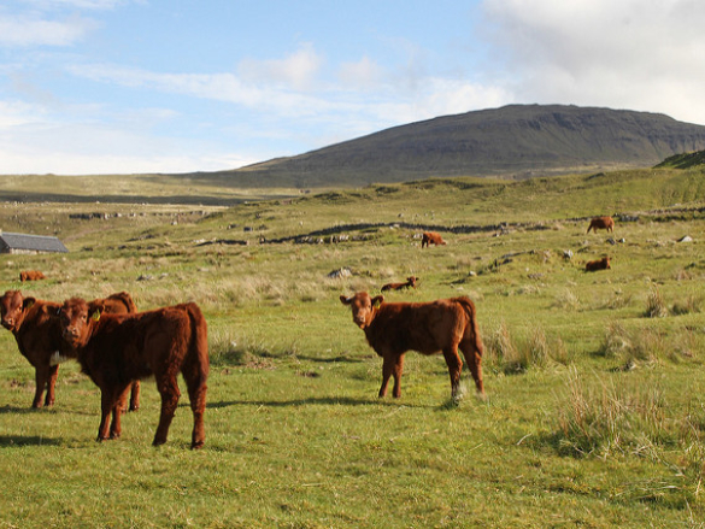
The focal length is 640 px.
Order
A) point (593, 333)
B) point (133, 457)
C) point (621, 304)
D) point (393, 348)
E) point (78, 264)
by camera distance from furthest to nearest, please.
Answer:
point (78, 264), point (621, 304), point (593, 333), point (393, 348), point (133, 457)

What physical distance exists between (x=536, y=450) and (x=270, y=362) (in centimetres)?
821

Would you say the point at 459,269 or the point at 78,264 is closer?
the point at 459,269

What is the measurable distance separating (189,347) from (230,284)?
64.3ft

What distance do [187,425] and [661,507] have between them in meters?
6.45

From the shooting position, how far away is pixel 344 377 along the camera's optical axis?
13702 mm

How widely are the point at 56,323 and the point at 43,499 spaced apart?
17.1 ft

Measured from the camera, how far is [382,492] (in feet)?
22.3

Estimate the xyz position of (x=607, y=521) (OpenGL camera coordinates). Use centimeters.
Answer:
(239, -240, -605)

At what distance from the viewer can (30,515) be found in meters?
6.25

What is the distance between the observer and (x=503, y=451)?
825 cm

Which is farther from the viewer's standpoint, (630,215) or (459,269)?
(630,215)

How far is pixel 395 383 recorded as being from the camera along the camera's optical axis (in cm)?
1160

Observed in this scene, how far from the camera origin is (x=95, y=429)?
9.53m

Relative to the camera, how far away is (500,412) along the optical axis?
10.1 metres

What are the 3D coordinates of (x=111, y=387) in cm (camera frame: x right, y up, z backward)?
(-340, -173, -894)

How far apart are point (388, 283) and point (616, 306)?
32.0ft

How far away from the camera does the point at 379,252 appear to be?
42241 millimetres

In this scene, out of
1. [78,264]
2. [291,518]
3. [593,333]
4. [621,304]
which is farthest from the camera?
[78,264]

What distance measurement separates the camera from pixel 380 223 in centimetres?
6490

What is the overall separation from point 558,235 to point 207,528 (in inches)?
1595

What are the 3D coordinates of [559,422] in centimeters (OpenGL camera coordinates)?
(276, -210, -859)

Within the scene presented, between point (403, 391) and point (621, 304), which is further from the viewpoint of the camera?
point (621, 304)
